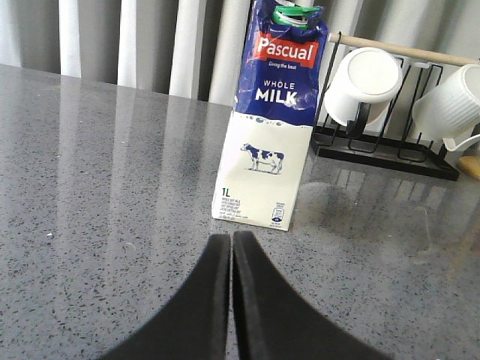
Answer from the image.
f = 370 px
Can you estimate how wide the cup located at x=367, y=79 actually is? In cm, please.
Roughly 8.4 centimetres.
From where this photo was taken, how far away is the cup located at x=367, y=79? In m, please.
Estimated at 0.504 metres.
